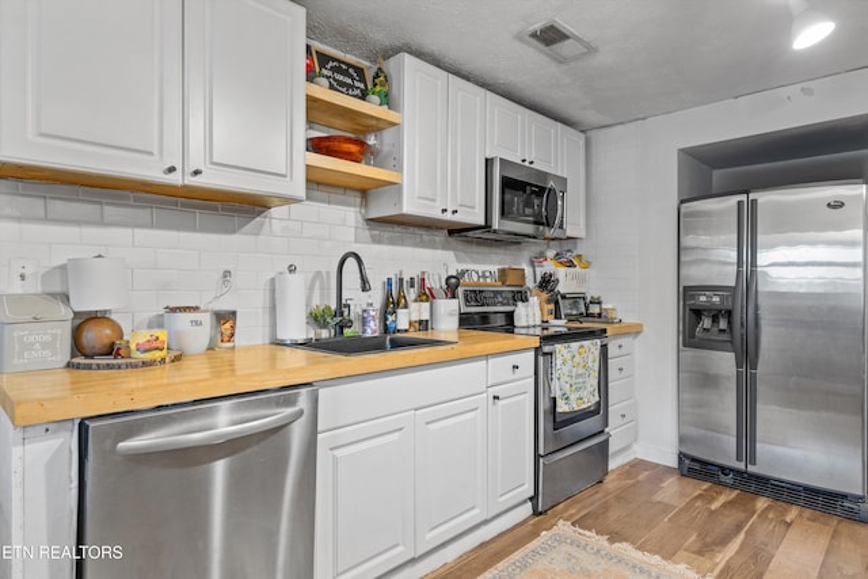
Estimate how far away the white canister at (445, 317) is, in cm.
285.2
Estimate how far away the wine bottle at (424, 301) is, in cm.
284.4
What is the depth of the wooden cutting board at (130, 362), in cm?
152.7
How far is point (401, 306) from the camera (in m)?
2.686
